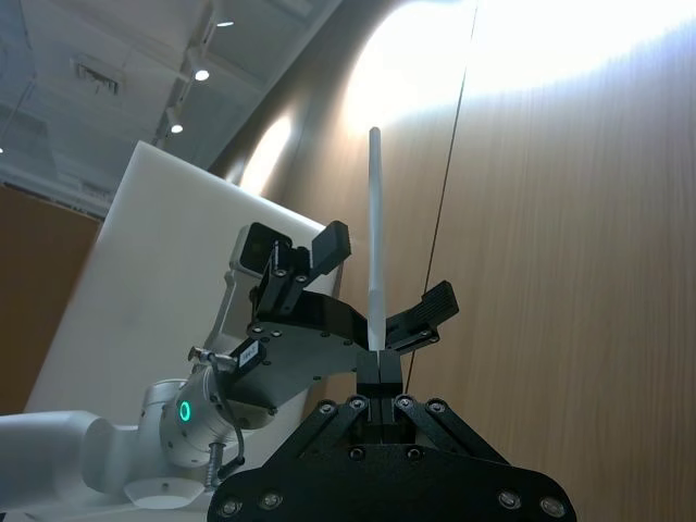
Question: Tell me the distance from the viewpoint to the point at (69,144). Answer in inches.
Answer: Close to 156.9in.

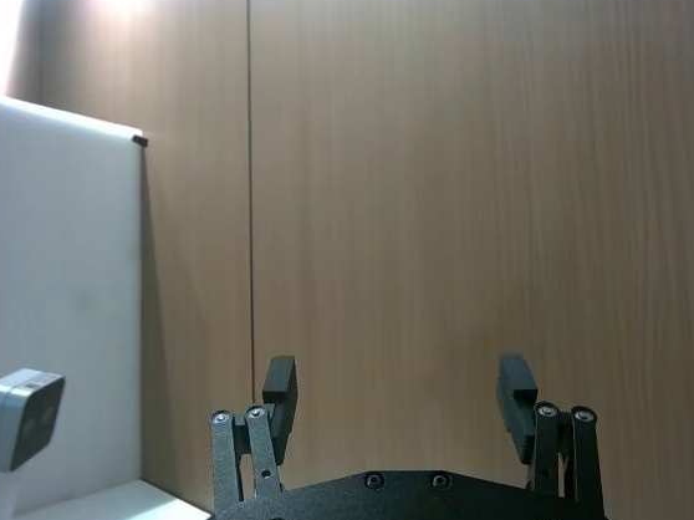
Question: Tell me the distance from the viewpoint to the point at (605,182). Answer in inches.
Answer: Close to 16.2in.

